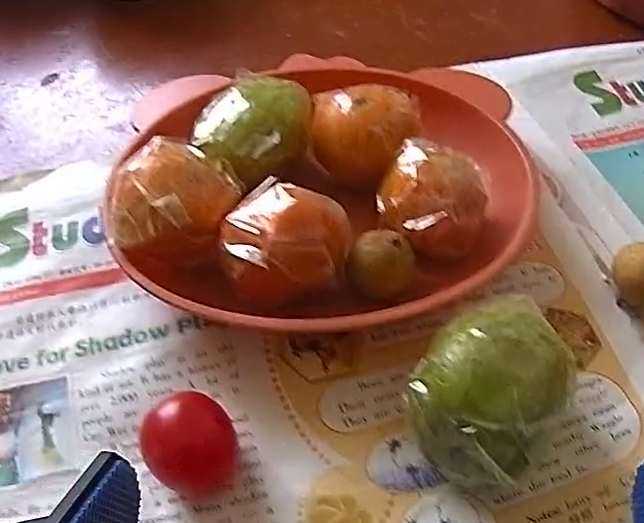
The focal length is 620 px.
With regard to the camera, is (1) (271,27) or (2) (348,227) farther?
(1) (271,27)

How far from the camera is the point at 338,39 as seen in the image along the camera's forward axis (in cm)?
33.1

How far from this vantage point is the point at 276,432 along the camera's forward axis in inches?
7.15

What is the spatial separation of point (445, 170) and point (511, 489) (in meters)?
0.105

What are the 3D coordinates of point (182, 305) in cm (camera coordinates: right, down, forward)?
(-4.2, 1.3, 18.2)

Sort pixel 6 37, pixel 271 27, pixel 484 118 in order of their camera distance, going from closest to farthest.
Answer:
pixel 484 118
pixel 271 27
pixel 6 37

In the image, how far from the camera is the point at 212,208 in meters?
0.198

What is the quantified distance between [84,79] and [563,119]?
258 millimetres

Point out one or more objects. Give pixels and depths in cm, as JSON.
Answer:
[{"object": "wrapped green fruit", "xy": [493, 392], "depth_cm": 14.7}, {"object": "red tomato", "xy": [186, 442], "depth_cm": 15.9}]

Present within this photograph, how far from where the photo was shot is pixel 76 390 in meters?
0.192

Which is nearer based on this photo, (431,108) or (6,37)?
(431,108)

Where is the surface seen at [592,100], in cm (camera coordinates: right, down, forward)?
(13.4, -8.3, 28.0)

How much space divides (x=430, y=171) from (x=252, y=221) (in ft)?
0.202

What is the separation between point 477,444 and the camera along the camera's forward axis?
0.144m

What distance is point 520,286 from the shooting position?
0.696ft

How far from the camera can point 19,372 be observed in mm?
197

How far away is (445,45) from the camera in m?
0.323

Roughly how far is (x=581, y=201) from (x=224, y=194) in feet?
0.470
